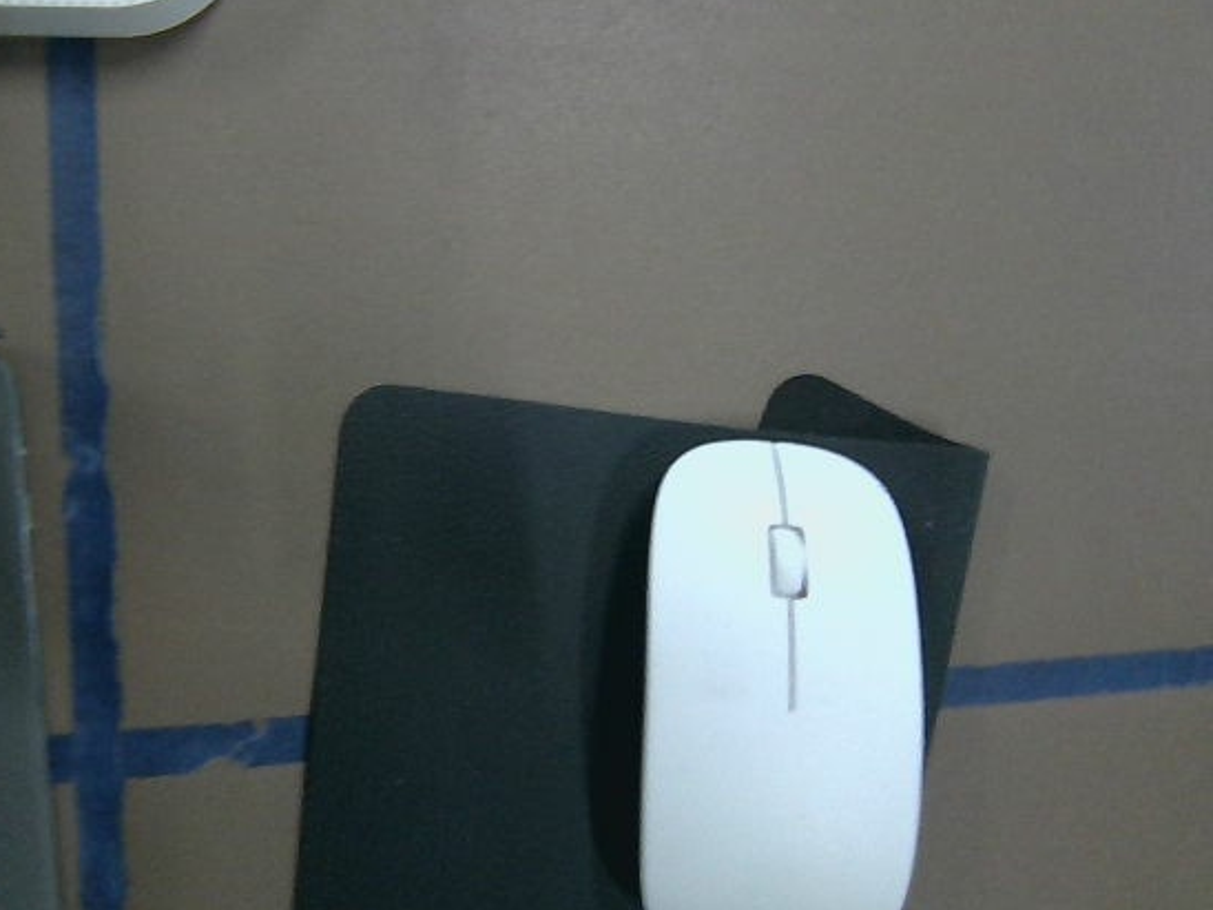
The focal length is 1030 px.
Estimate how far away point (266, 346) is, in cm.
21.8
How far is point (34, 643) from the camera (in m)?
0.202
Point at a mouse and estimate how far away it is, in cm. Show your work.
Position in the image: (782, 696)
Endpoints: (645, 685), (921, 685)
Apparent span = 921 − 645 = 276 px
True span ≈ 5.6 cm
Distance = focal length × true span ÷ apparent span = 1030 × 5.6 ÷ 276 = 20.9 cm
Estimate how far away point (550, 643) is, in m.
0.221
